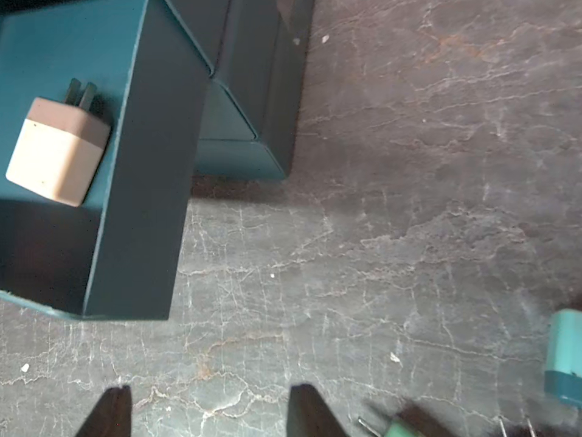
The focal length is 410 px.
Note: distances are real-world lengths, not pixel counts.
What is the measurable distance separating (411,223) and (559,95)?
0.12 metres

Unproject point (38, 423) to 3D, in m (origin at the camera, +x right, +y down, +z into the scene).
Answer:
(-0.225, 0.171, 0.341)

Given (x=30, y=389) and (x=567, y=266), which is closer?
(x=567, y=266)

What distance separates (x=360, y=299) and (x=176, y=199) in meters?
0.18

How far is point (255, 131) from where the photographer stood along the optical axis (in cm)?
26.0

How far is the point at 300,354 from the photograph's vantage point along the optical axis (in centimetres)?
30.9

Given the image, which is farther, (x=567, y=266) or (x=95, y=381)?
(x=95, y=381)

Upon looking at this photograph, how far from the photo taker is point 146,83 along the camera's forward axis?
14.6 centimetres

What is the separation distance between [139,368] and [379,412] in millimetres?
184

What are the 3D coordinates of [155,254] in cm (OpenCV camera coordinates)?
(-5.5, 1.3, 16.0)

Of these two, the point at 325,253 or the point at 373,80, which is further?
the point at 373,80

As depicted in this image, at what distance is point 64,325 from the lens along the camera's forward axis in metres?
0.36

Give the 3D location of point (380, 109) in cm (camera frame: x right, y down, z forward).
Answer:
(6.7, -8.2, 34.2)

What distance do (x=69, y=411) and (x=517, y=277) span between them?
1.157 feet

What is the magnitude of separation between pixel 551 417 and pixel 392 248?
0.382 ft

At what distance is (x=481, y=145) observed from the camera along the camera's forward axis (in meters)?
0.32

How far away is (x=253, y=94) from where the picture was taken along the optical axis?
250 mm

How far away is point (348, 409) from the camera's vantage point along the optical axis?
0.29m

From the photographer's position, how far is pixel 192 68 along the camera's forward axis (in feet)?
0.59

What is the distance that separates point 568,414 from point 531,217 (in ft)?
0.34

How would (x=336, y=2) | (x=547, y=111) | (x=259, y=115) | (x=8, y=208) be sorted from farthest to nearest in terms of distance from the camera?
(x=336, y=2) > (x=547, y=111) > (x=259, y=115) > (x=8, y=208)

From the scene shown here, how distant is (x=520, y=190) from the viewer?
30.7cm

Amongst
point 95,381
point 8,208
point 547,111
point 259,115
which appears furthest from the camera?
point 95,381
